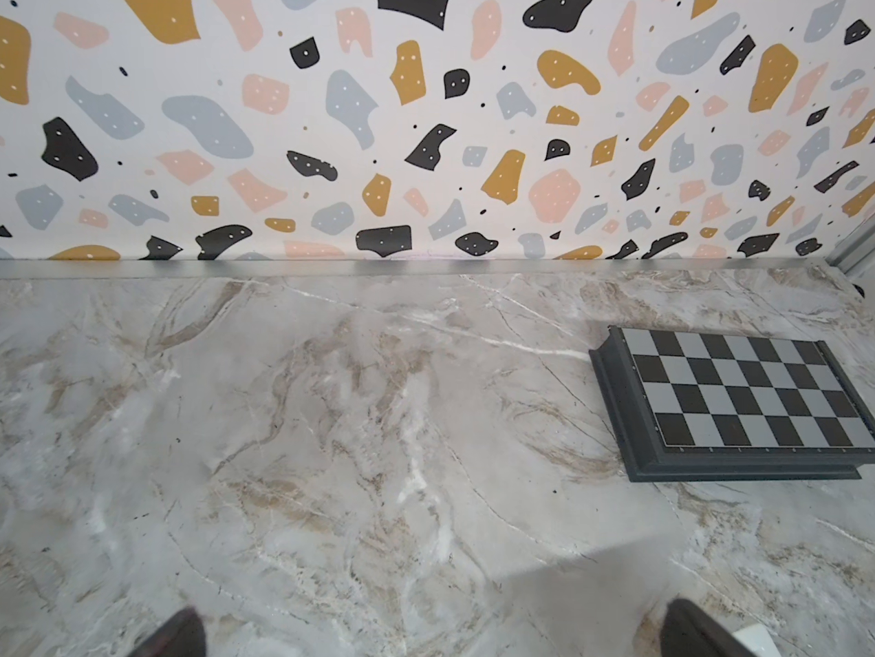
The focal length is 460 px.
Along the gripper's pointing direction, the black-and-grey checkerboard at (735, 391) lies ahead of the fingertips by 0.29 m.
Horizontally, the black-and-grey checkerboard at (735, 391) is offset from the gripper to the right.
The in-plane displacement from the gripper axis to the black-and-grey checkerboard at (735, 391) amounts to 0.27 m right and 0.12 m down.
